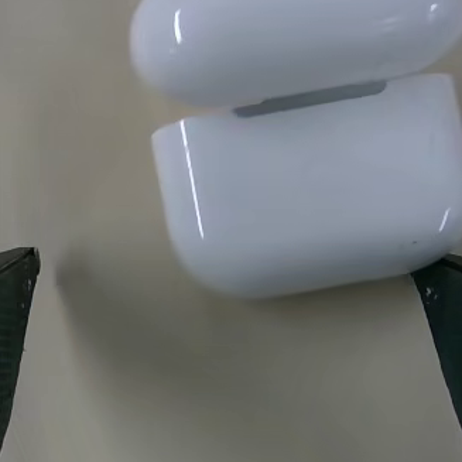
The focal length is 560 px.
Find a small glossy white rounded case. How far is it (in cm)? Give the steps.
Position in the image: (322, 185)
Opposite edges: (154, 147), (454, 93)
Span in pixels = √((454 - 154)² + (147 - 93)²) = 305 px
Physical span ≈ 4.8 cm
Depth = focal length × physical span / span in pixels = 560 × 4.8 / 305 = 8.8 cm
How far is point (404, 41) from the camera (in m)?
0.074
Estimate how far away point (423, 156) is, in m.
0.084
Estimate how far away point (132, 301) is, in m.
0.109
